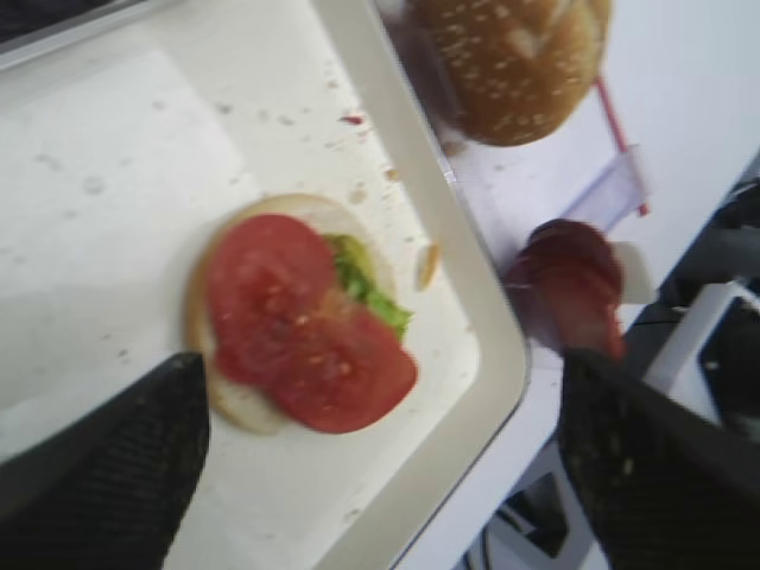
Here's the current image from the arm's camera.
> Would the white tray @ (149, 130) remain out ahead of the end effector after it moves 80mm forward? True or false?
true
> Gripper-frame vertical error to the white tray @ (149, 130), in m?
up 0.038m
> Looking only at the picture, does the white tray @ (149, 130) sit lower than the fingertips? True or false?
false
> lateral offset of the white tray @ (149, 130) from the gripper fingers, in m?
left 0.079m
